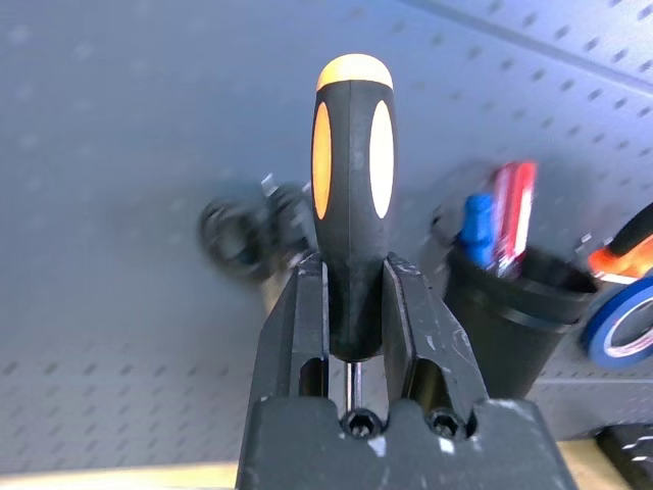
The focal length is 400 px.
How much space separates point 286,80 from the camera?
20.9cm

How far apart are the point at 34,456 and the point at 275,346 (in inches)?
14.22

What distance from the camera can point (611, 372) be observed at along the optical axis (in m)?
0.477

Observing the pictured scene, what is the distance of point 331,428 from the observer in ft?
0.200

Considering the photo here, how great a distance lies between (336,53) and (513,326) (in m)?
0.169

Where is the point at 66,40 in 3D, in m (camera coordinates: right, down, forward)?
(-0.115, -0.091, 0.179)

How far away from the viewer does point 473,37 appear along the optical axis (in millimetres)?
220

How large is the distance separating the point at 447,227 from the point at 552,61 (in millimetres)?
120

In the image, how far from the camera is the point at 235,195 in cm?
23.9

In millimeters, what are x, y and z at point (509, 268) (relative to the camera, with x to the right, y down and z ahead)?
(119, 16, 257)

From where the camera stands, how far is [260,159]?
0.231m

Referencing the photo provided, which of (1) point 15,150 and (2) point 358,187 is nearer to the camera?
(2) point 358,187

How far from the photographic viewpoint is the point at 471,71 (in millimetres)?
231

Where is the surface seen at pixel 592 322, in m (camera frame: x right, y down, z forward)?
(0.267, 0.078, 0.395)

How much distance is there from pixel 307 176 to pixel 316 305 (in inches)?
6.19

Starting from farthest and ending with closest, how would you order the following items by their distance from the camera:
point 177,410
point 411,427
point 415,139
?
point 177,410 → point 415,139 → point 411,427

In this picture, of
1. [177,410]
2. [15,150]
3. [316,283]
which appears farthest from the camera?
[177,410]

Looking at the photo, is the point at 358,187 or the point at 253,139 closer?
the point at 358,187

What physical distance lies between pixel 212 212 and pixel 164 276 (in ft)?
0.234

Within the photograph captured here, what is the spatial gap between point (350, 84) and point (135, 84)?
0.447 feet

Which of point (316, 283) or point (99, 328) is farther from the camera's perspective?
point (99, 328)

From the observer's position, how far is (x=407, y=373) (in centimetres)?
8.1

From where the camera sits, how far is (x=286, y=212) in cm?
21.7
